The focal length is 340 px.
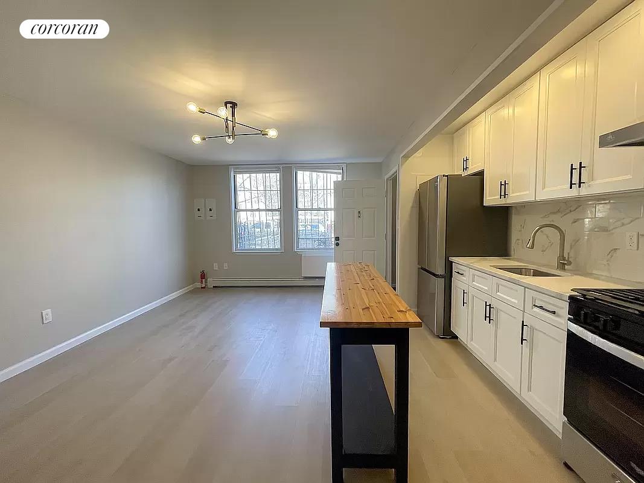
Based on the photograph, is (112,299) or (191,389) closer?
(191,389)

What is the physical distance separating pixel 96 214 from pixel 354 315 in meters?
3.65

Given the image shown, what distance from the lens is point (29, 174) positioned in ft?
10.1

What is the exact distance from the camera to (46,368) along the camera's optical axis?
9.89 feet

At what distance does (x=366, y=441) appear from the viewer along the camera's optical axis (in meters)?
1.74

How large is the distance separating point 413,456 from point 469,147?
316cm

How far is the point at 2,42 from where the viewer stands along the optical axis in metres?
1.99

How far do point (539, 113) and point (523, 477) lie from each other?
2344 millimetres

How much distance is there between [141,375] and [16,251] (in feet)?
5.03

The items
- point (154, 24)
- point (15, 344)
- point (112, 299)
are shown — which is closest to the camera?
point (154, 24)

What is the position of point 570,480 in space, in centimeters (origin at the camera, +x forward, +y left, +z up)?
(167, -122, -118)

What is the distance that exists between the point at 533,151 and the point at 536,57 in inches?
25.7

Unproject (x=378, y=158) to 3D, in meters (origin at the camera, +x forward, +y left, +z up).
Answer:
(6.07, -1.02, 1.49)

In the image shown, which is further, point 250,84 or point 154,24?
point 250,84

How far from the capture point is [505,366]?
2439 mm

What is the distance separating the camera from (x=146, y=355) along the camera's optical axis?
3285 mm

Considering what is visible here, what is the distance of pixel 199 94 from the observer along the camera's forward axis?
285 cm

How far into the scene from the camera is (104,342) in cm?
364

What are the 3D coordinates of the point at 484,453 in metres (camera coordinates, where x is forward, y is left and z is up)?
(1.88, -0.90, -1.18)

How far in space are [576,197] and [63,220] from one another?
4426 millimetres

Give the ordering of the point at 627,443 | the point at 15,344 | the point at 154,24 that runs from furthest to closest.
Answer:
the point at 15,344 > the point at 154,24 > the point at 627,443

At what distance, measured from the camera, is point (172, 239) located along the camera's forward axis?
5.77 m

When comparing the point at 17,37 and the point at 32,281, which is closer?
the point at 17,37
